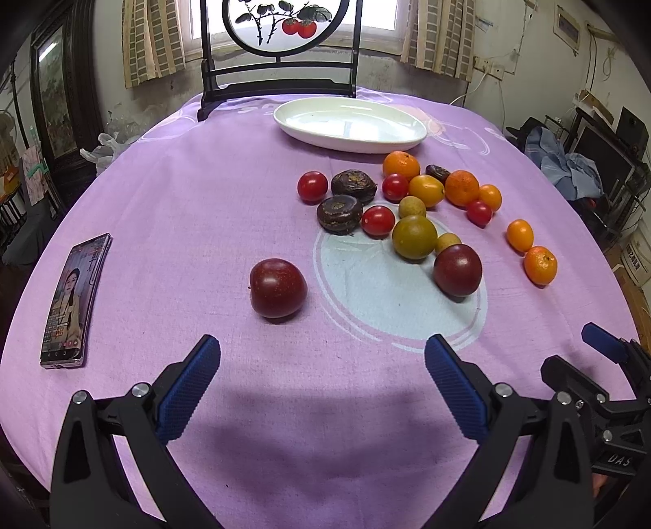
How long would a straight line from the surface at (228, 438) to the tabletop at (204, 195) be in centimeters? Leave out the unit.
Answer:
24
Looking at this photo, what's the depth of the surface at (472, 79) in centimeters? Leave out the unit.
Answer:
80
Could you estimate how much farther the surface at (401, 144) is from the camera than the surface at (436, 381) in centimeters? Leave out the unit.
Answer:
20
